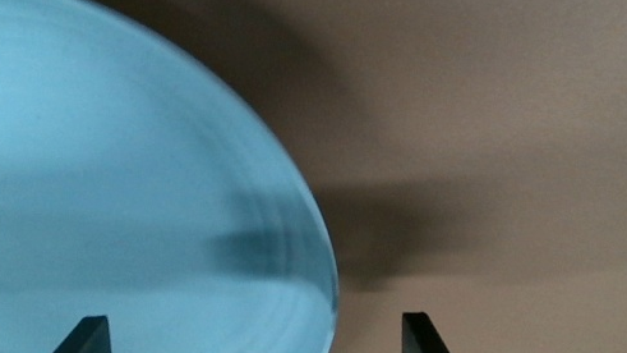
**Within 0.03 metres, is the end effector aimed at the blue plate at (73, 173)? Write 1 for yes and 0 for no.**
0

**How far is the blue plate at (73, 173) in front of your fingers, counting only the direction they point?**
Approximately 0.3 inches.

